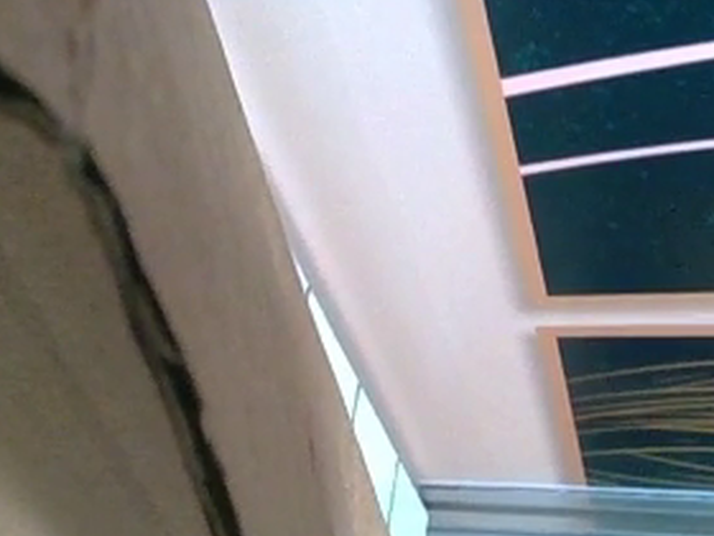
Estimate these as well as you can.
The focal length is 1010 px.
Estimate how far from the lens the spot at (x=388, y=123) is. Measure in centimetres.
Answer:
48.4cm.
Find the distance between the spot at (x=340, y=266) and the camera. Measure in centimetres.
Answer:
58.5cm.
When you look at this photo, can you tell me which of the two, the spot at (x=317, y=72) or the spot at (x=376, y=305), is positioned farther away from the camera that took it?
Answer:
The spot at (x=376, y=305).
